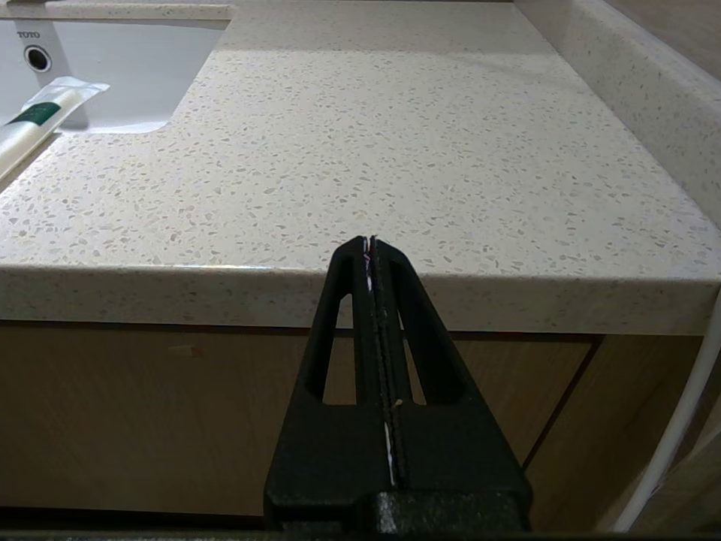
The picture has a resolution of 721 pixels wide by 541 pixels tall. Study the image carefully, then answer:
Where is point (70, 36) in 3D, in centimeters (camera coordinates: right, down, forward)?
(-32.4, -26.2, 51.9)

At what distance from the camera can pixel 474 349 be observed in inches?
9.65

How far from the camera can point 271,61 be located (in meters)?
0.392

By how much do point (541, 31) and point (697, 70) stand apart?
0.206 metres

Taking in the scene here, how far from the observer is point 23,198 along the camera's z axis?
24.0 centimetres

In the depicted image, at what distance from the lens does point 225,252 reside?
213 millimetres

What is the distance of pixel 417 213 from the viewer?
0.240 m

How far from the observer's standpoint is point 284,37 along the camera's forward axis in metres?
0.439

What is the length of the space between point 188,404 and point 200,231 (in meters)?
0.110

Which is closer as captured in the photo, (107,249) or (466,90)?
(107,249)

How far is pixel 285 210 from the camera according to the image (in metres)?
0.238

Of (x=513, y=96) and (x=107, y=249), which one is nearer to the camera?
(x=107, y=249)

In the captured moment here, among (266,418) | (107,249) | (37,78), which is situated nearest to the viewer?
(107,249)

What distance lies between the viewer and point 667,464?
0.253 m

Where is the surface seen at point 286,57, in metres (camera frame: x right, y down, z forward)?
(-0.062, -0.177, 0.399)

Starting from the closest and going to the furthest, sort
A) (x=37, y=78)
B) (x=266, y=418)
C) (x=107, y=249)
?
(x=107, y=249)
(x=266, y=418)
(x=37, y=78)

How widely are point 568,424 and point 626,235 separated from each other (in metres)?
0.121

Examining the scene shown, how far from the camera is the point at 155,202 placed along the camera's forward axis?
240 mm

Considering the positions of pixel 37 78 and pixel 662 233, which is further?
pixel 37 78

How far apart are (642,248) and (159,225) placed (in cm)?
22.7

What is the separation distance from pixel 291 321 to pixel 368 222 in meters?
0.059

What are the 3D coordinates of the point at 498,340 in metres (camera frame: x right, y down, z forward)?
(0.067, 0.035, 0.242)
